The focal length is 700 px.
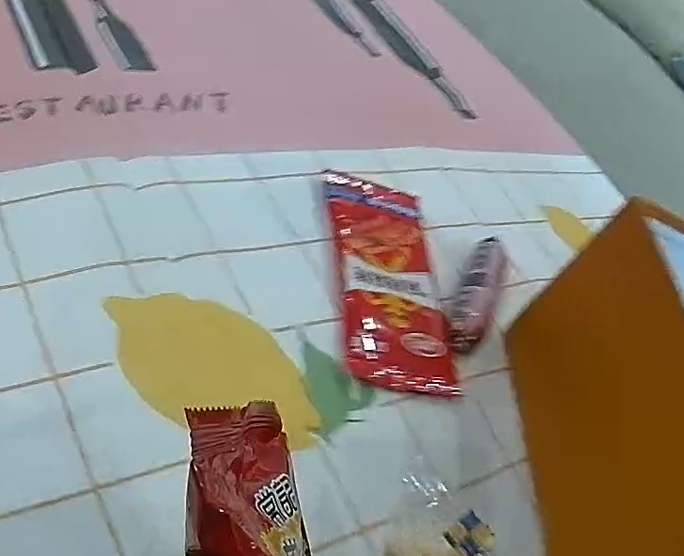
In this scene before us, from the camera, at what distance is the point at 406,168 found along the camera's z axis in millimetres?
453

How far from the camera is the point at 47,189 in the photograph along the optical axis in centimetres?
31.1

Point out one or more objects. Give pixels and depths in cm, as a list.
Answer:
- big red snack bag [248, 538]: 12.4 cm

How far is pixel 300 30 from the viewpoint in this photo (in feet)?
1.725

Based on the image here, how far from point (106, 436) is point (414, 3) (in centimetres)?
57.6

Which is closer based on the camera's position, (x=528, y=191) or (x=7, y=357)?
(x=7, y=357)

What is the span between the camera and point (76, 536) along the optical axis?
0.708 feet

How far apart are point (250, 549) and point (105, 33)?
390 millimetres

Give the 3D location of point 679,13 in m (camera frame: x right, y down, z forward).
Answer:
(0.522, -0.424, 0.941)

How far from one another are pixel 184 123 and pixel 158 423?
0.195 metres

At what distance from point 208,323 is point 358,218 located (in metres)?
0.117

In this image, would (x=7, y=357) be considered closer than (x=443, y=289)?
Yes

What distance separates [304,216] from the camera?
1.239ft

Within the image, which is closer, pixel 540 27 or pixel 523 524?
pixel 523 524

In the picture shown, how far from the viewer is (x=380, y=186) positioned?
41.2 cm

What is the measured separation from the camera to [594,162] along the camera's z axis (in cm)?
61.9

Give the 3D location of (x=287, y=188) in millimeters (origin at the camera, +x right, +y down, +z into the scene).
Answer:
(-29, -50, 387)

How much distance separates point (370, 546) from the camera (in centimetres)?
26.4
